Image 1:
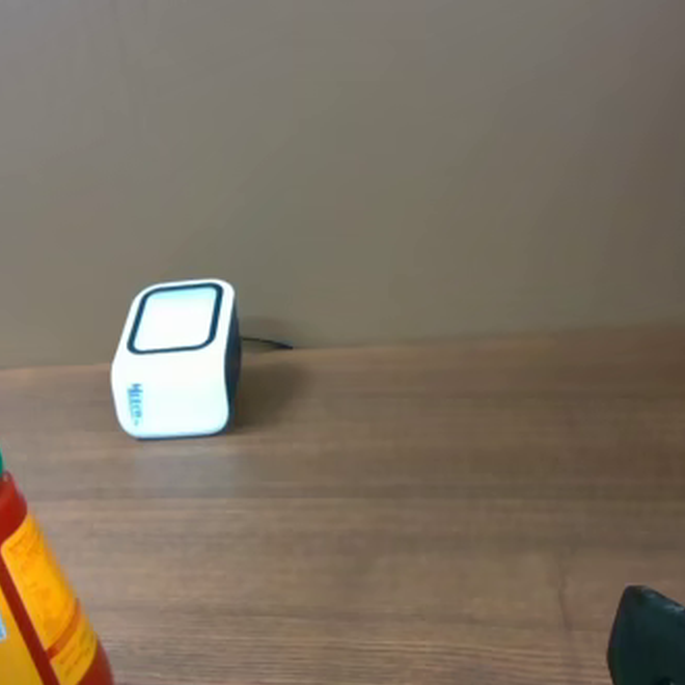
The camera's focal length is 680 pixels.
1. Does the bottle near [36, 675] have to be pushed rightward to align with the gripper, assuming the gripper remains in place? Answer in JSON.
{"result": true}
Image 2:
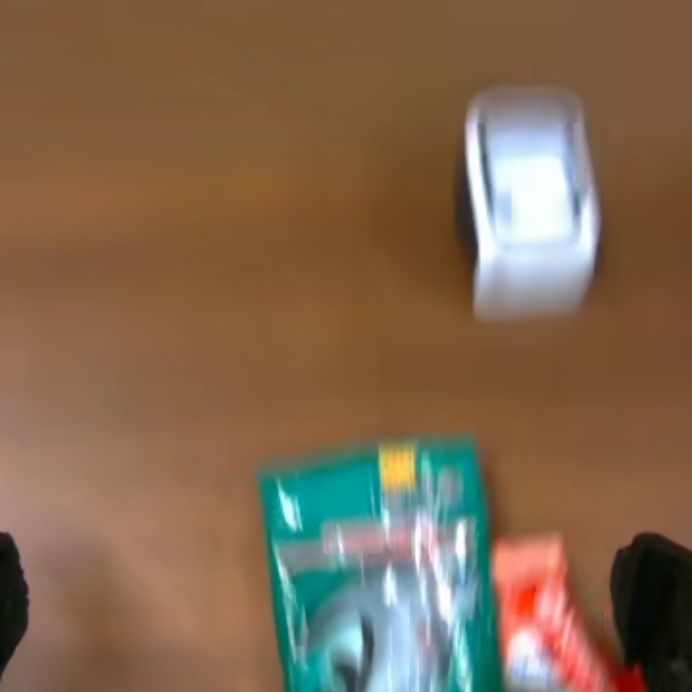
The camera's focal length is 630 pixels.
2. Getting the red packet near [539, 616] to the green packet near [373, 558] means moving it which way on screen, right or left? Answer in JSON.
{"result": "left"}
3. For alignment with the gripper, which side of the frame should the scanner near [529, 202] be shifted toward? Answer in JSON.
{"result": "left"}
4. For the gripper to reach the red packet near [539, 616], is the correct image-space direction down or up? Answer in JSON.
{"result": "down"}
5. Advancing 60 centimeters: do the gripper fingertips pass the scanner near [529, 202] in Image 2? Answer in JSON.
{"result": true}
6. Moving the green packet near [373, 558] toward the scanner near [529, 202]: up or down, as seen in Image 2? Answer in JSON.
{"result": "up"}
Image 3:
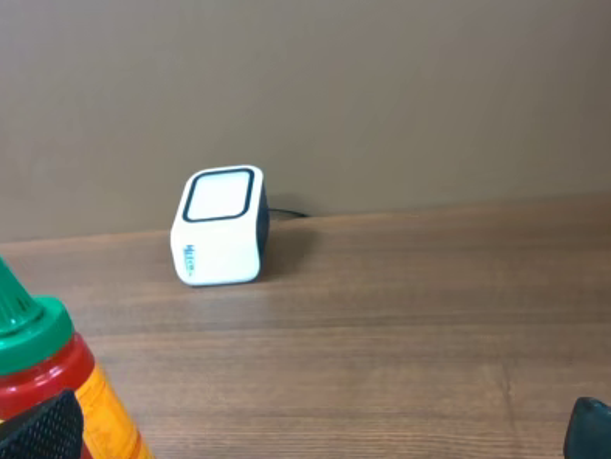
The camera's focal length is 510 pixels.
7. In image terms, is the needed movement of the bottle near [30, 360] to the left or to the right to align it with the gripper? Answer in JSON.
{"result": "right"}
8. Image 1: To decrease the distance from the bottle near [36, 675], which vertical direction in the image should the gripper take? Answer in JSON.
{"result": "down"}
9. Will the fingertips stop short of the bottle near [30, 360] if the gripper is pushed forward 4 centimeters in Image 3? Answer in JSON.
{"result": true}
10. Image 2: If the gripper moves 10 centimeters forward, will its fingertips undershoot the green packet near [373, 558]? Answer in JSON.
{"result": true}
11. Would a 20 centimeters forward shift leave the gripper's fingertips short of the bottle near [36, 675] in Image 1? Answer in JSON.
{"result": false}
